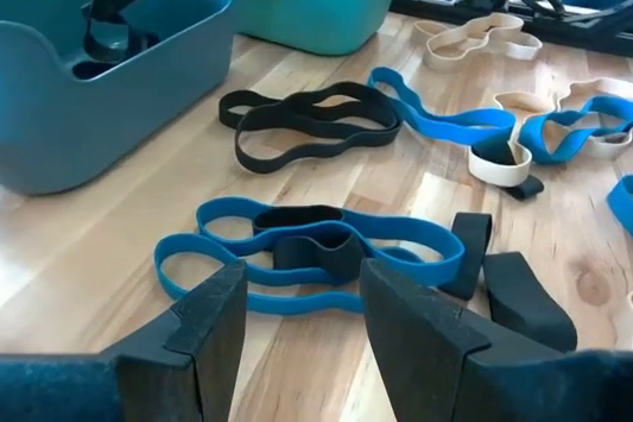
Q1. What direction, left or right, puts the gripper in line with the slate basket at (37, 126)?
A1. left

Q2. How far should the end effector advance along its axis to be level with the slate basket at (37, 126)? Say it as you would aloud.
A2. twelve centimetres

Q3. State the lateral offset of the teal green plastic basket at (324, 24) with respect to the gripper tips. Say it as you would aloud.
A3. right: four centimetres

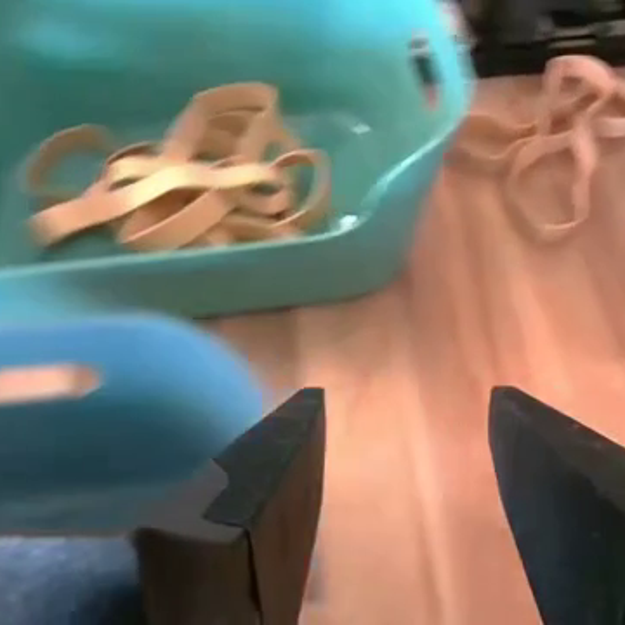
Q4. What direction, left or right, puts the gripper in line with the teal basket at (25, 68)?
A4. left

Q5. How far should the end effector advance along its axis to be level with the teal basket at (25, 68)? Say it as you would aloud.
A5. twenty-seven centimetres

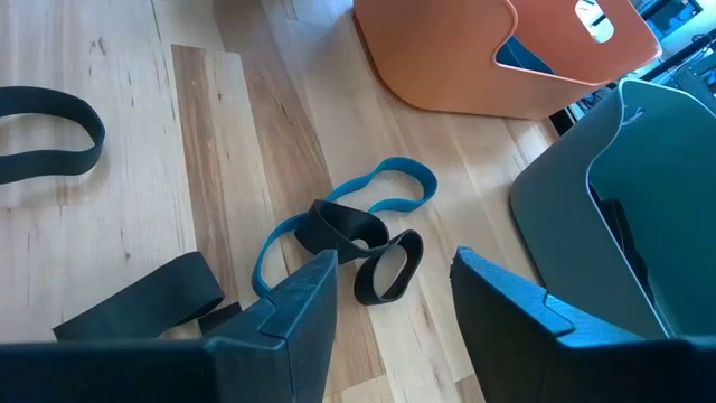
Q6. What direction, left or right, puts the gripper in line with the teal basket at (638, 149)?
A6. right

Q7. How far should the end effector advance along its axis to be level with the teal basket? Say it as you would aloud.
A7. twenty-five centimetres

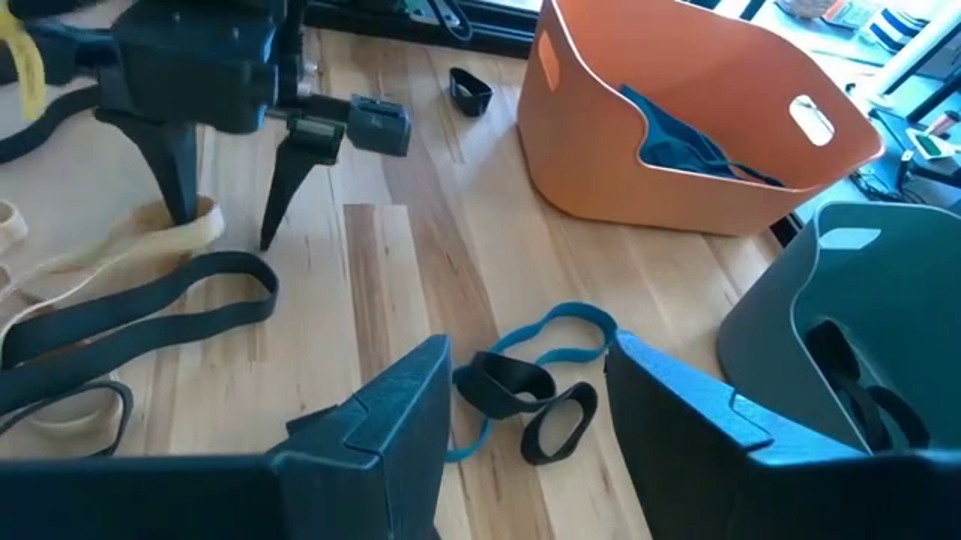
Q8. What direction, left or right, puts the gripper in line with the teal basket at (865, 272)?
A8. right

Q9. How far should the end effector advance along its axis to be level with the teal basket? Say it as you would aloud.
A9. twenty-five centimetres

